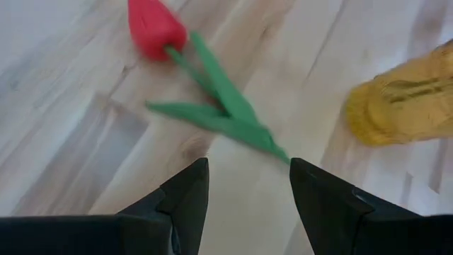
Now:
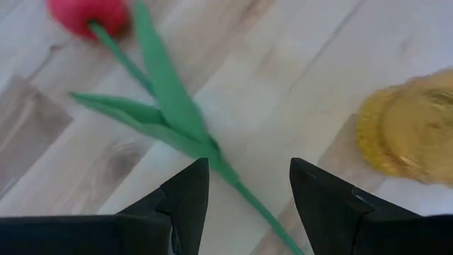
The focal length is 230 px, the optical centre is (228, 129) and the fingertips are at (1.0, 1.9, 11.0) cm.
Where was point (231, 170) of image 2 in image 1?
[279, 148]
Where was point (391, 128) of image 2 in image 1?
[375, 110]
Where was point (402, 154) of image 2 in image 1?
[385, 127]
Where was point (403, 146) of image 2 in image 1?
[385, 122]
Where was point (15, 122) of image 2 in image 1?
[102, 130]
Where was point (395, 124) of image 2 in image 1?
[376, 107]
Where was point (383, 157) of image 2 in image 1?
[372, 132]
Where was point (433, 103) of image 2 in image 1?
[395, 89]
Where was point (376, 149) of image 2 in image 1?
[367, 126]
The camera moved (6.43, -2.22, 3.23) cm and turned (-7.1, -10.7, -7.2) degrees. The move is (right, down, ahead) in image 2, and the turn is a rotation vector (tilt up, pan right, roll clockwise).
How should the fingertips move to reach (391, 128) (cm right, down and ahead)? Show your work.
In image 1: (375, 110)
Lens distortion: small
Without the rotation = (375, 110) rotated by (7.1, 10.7, 7.2) degrees = (451, 100)
Disparity in x = 451 - 391 = 60 px
Pixels from centre = 451 - 228 = 223 px
Depth = (focal length · move right - pixels from centre · move ahead) / disparity = (230 · 6.43 - 223 · 3.23) / 60 = (1478.9 - 720.29) / 60 = 758.61 / 60 = 12.6 cm
Right of the camera = (x - centre x) · depth / focal length = (391 - 228) · 12.6 / 230 = 8.9 cm
Down from the camera = (y - centre y) · depth / focal length = (128 - 129) · 12.6 / 230 = -0.1 cm
From the fingertips = (right, down, depth) - fingertips = (8.9, -0.1, 12.6) - (1.0, 1.9, 11.0) = (7.9, -2.0, 1.6) cm
Between the fingers? no
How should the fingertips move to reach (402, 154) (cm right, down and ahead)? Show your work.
In image 1: (385, 127)
Lens distortion: small
Without the rotation = (385, 127) rotated by (7.1, 10.7, 7.2) degrees = (460, 122)
Disparity in x = 460 - 402 = 58 px
Pixels from centre = 460 - 228 = 232 px
Depth = (focal length · move right - pixels from centre · move ahead) / disparity = (230 · 6.43 - 232 · 3.23) / 58 = (1478.9 - 749.36) / 58 = 729.54 / 58 = 12.6 cm
Right of the camera = (x - centre x) · depth / focal length = (402 - 228) · 12.6 / 230 = 9.5 cm
Down from the camera = (y - centre y) · depth / focal length = (154 - 129) · 12.6 / 230 = 1.4 cm
From the fingertips = (right, down, depth) - fingertips = (9.5, 1.4, 12.6) - (1.0, 1.9, 11.0) = (8.5, -0.5, 1.6) cm
Between the fingers? no
